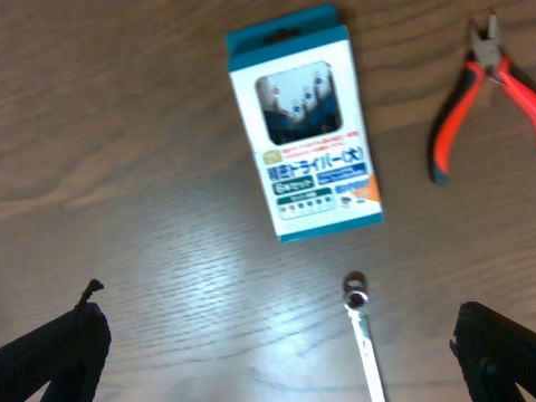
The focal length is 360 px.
Measured against the claw, the pliers lie right.
Ignoring sideways offset, the pliers are ahead of the fingertips along the tool axis by 176 mm.
Looking through the wrist camera, the vertical separation between the gripper's forward line and the pliers is 54 mm up.
